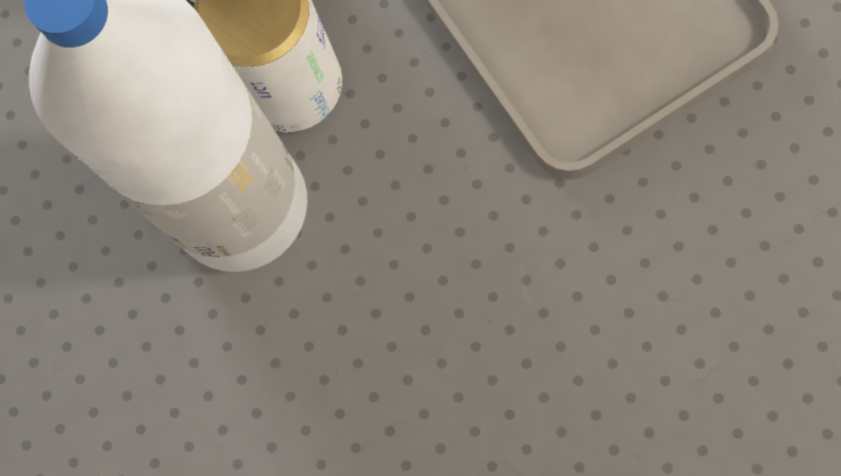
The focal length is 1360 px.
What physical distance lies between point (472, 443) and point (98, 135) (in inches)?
12.20

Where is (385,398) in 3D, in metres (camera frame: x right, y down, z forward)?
(-0.021, 0.096, 0.812)

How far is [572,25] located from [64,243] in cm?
34.9

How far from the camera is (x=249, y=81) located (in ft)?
2.526

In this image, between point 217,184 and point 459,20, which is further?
point 459,20

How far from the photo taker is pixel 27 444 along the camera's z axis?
0.828 meters

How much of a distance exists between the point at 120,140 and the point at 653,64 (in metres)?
0.370

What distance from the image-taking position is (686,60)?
841 mm

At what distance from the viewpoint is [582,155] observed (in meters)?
0.833

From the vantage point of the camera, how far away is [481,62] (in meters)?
0.838

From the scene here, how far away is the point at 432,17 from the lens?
2.851 ft

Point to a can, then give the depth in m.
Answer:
(278,57), 0.745 m

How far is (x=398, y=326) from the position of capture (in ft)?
2.697

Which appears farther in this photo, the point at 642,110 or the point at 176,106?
the point at 642,110

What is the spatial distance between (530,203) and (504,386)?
0.372 ft

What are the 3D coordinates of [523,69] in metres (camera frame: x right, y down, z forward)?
(0.064, -0.105, 0.851)

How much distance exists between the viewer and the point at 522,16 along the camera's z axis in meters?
0.860

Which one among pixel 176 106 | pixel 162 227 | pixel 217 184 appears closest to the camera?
pixel 176 106
